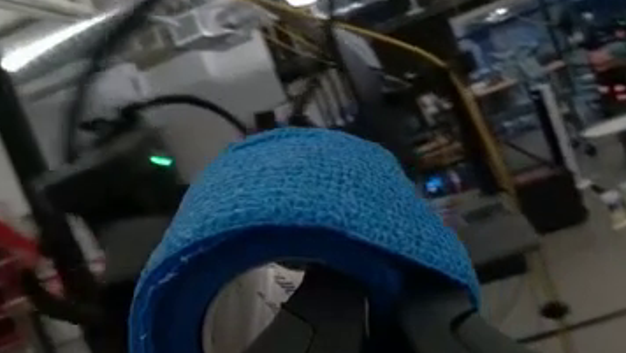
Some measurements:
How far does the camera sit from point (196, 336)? That's 9.4 cm.
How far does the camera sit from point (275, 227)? That's 8.6 cm.
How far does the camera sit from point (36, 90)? That's 495.0 cm.
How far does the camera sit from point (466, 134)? That's 140.4 cm.
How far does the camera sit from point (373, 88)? That's 117.0 cm.
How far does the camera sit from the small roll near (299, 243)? That's 8.8 cm.
